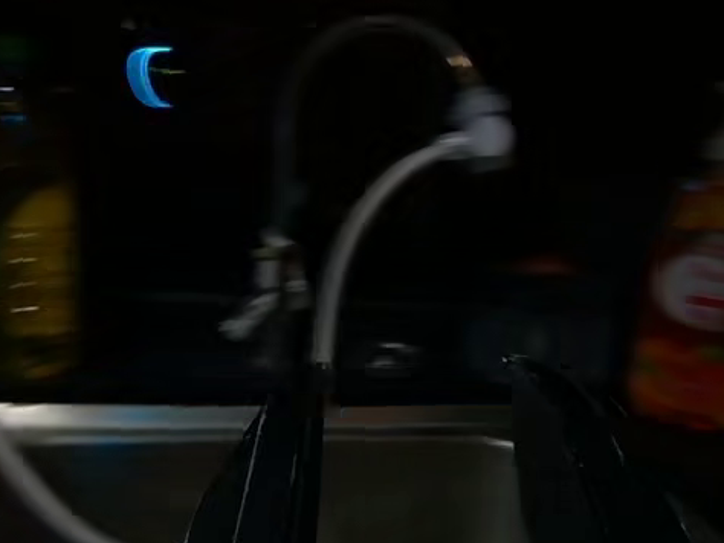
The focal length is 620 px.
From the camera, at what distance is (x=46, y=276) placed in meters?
0.498

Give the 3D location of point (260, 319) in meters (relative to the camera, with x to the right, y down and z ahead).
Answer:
(-0.081, 0.039, 0.498)

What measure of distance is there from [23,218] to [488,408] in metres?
0.413

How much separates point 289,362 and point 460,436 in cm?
16.1

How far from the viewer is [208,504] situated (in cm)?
7.2

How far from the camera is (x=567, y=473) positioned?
0.251 ft

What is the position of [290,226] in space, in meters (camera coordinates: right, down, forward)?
(-0.059, -0.038, 0.528)

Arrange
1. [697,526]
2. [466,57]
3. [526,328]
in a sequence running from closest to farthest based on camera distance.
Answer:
[697,526] < [466,57] < [526,328]

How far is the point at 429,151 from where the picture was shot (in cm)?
43.4

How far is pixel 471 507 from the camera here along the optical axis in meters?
0.514

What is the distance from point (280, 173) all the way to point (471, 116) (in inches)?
6.44

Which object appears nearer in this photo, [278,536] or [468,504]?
[278,536]

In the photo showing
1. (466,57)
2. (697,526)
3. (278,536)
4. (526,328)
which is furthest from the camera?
(526,328)

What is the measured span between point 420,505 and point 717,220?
1.069ft

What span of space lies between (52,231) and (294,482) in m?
0.481

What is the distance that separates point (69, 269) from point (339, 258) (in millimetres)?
221

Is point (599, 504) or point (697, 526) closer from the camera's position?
point (599, 504)

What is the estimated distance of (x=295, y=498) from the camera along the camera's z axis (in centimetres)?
7.3

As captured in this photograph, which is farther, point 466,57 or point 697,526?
point 466,57

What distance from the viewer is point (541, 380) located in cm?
9.4

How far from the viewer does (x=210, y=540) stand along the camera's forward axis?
67 mm

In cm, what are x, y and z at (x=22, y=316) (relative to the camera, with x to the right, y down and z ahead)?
(-27.6, 3.7, 50.3)

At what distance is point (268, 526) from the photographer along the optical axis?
0.225 feet
